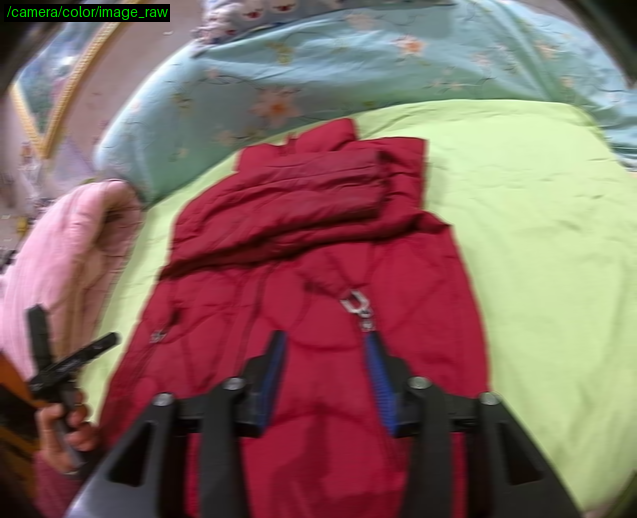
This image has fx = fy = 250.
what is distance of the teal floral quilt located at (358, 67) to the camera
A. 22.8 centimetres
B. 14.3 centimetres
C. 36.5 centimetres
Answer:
C
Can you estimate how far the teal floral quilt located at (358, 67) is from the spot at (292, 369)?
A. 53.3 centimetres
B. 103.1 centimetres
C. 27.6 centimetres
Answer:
A
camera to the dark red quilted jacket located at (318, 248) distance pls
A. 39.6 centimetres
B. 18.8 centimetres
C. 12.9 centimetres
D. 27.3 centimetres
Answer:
D
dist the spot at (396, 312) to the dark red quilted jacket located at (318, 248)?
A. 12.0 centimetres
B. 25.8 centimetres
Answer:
A
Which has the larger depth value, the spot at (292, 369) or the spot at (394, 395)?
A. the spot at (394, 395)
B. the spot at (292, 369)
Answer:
B
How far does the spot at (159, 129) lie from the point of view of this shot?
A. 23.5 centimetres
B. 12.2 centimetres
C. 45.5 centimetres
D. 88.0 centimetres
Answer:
C
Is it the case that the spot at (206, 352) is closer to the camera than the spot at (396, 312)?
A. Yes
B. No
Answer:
B
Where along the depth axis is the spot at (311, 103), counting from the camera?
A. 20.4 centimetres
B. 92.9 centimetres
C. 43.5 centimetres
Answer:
C
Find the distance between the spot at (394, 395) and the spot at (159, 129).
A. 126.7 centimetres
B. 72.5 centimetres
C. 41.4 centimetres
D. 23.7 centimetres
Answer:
B
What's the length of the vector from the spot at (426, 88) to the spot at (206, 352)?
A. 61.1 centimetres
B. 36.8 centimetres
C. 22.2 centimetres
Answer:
A
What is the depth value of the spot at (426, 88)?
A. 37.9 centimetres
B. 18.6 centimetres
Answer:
A
